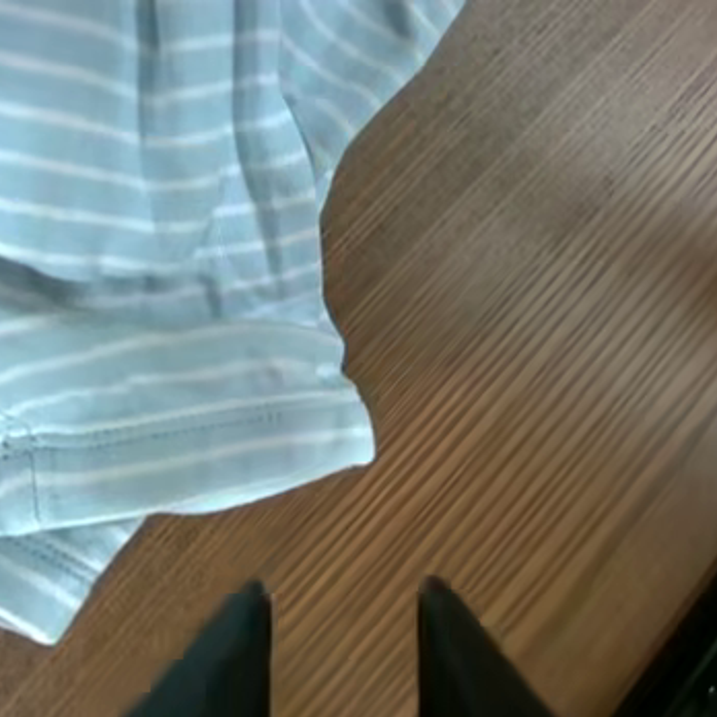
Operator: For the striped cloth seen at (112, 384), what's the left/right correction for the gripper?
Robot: 5.3 cm left
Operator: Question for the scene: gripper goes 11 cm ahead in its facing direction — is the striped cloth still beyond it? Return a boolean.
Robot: false
